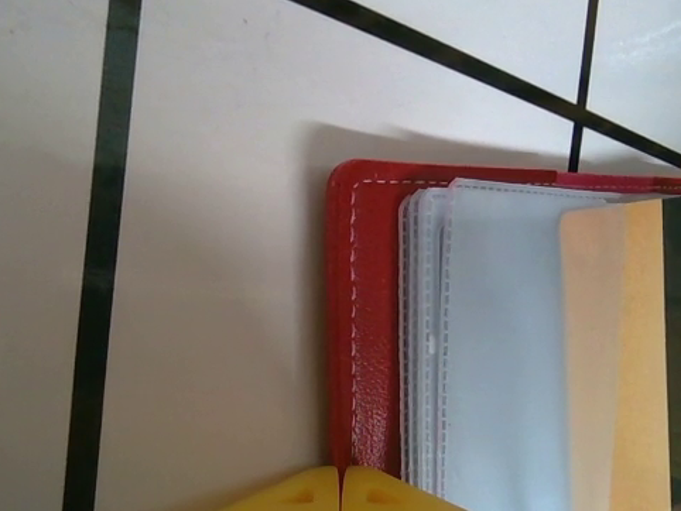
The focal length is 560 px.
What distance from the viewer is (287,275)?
8.6 cm

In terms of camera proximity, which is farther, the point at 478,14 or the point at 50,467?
the point at 478,14

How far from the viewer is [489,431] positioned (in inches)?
3.81

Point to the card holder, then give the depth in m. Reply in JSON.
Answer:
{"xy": [360, 316], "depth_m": 0.088}

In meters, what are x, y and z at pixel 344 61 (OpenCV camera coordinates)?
(0.001, -0.031, 0.091)

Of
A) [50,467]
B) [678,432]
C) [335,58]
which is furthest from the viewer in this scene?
[678,432]

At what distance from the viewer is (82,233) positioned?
6.9 centimetres

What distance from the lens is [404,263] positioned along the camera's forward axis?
9.1 centimetres

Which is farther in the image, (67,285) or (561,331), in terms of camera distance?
(561,331)

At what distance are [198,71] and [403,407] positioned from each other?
0.197ft

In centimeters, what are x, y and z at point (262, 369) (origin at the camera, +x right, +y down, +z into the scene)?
(-1.2, 1.7, 8.5)

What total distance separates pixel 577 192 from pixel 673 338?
1.89 inches

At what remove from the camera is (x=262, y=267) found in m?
0.08

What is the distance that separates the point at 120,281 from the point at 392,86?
5.5cm

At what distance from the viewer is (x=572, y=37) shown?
127 millimetres

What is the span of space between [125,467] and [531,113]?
0.10m

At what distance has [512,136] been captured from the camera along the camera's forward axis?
0.381 ft

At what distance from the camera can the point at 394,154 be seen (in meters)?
0.10
